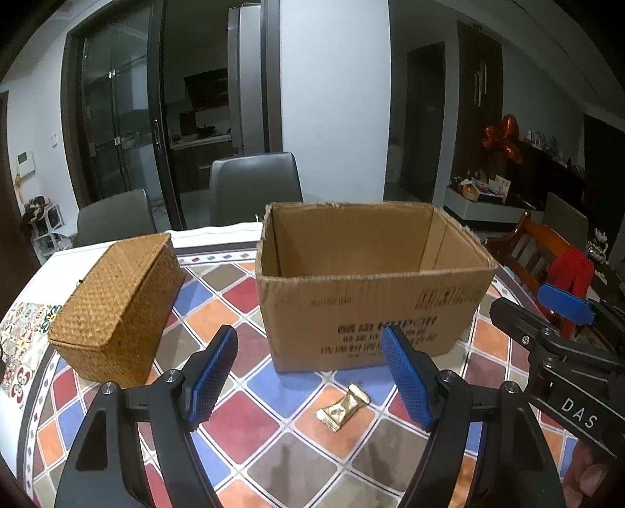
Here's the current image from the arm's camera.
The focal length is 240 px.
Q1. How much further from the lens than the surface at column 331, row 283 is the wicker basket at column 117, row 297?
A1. around 2.4 inches

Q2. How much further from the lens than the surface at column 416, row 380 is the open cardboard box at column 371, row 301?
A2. around 4.7 inches

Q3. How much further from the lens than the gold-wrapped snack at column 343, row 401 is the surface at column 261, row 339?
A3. around 3.2 inches

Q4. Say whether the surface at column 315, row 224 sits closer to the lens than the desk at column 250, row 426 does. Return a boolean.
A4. false

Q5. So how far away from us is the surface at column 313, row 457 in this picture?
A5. around 7.3 inches

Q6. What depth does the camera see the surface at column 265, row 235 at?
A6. around 9.4 inches

